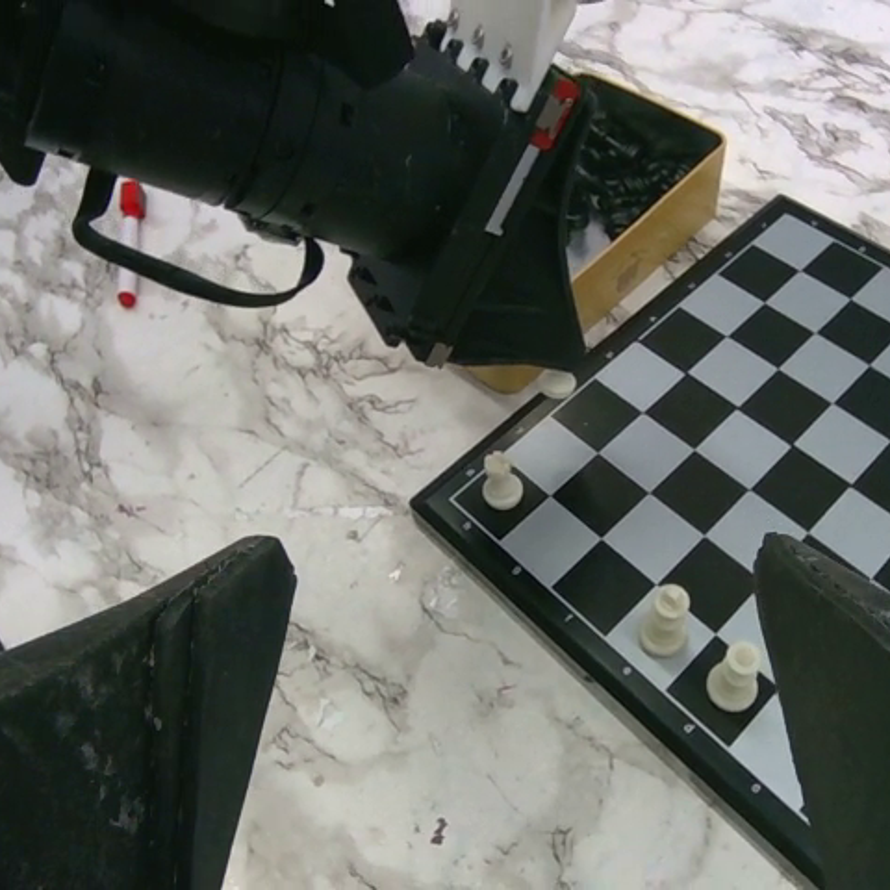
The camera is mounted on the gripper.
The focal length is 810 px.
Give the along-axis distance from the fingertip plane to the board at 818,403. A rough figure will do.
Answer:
0.18 m
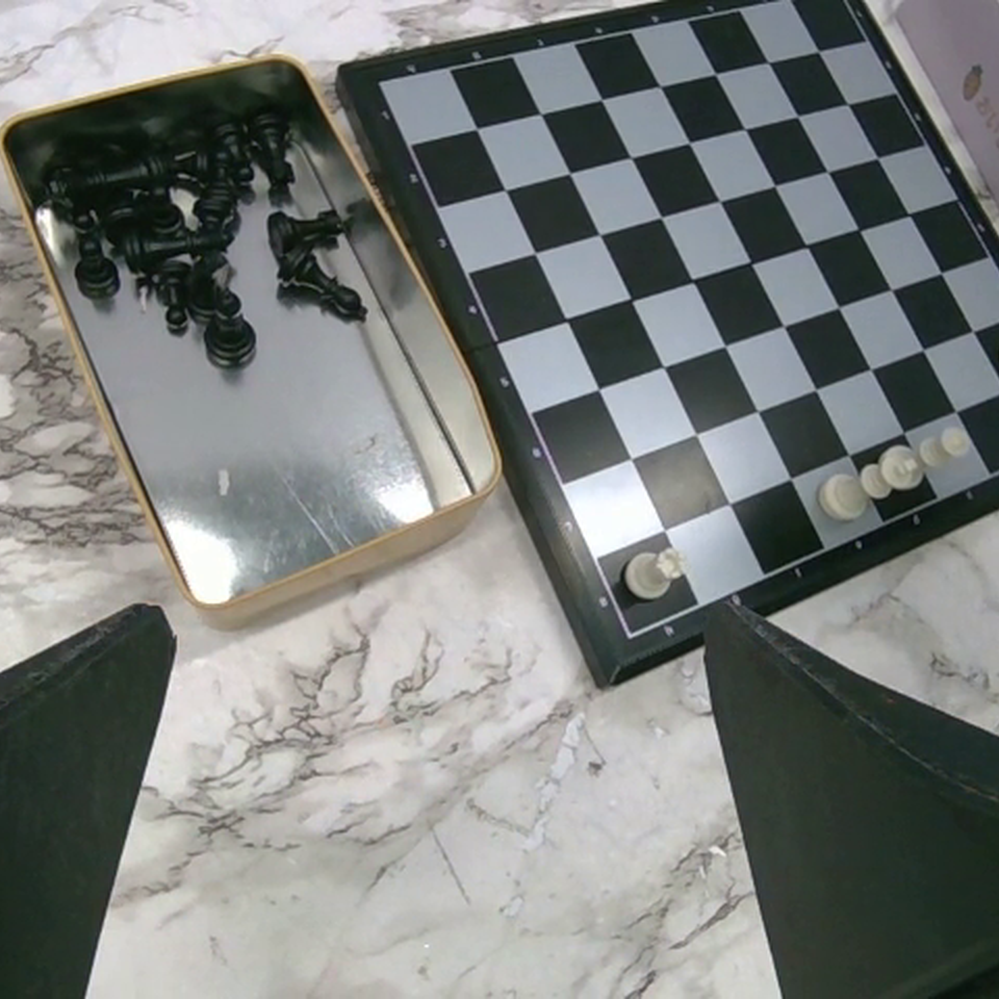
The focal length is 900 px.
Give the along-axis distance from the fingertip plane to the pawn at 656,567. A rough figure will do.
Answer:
0.12 m
